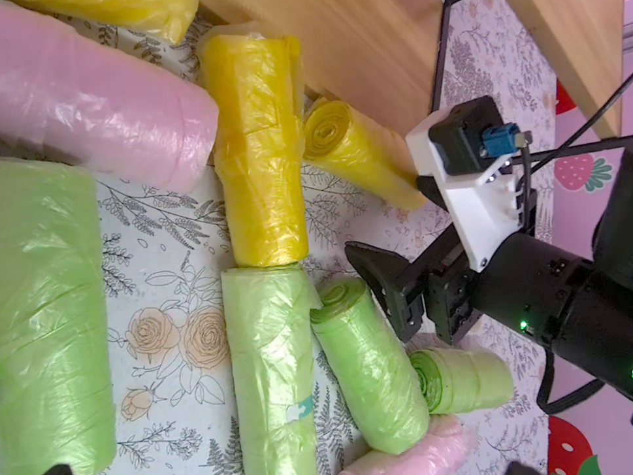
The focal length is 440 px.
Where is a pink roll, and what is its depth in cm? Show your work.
Location: (20, 79)
Edges: (25, 144), (70, 27)
Apparent size = √((70 - 25)² + (144 - 27)²) = 125 px
Real size ≈ 5.5 cm
Distance from the camera = focal length · real size / apparent size = 440 · 5.5 / 125 = 19.4 cm
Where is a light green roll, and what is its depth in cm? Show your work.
Location: (268, 296)
Edges: (235, 387), (313, 380)
Apparent size = √((313 - 235)² + (387 - 380)²) = 78 px
Real size ≈ 5.0 cm
Distance from the camera = focal length · real size / apparent size = 440 · 5.0 / 78 = 28.2 cm
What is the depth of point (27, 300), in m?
0.185
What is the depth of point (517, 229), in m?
0.284
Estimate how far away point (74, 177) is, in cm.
20.3
